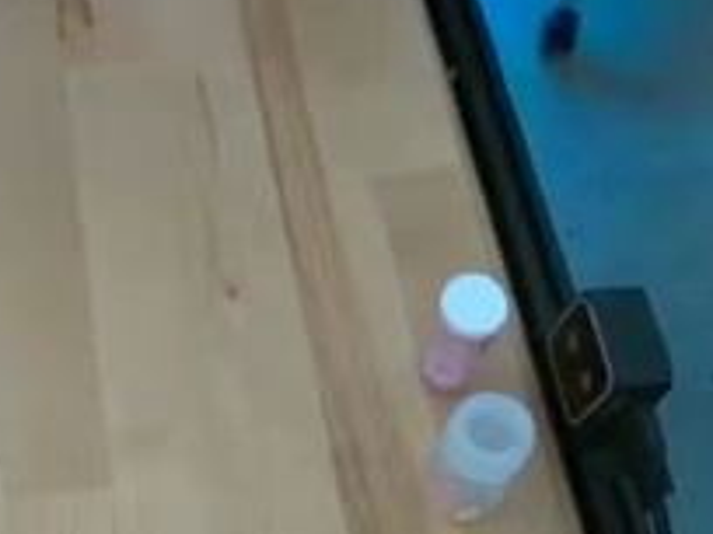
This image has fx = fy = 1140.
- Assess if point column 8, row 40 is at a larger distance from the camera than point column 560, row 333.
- Yes.
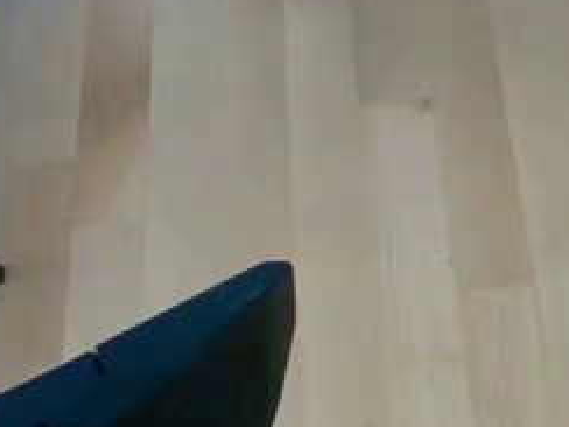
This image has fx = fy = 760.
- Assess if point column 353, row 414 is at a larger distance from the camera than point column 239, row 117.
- No.
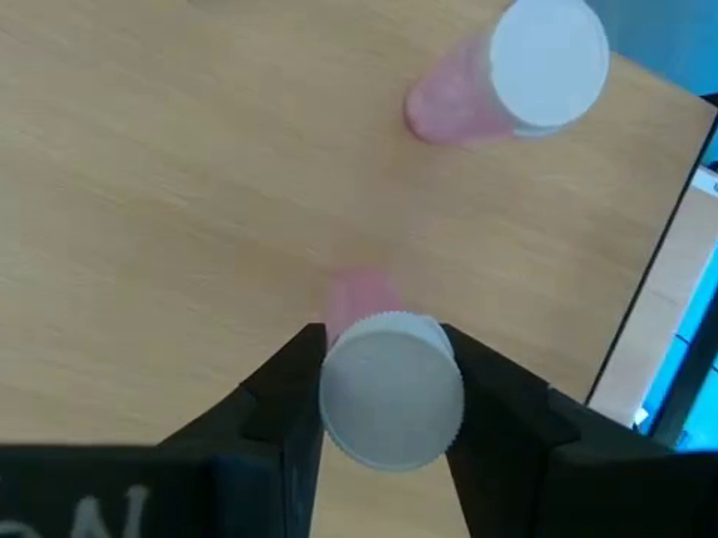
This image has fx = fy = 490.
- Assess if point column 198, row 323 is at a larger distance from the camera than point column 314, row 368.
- Yes.
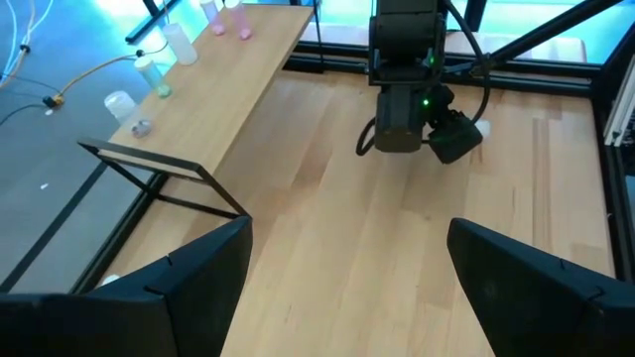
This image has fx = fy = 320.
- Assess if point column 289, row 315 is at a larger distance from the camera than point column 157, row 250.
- No.
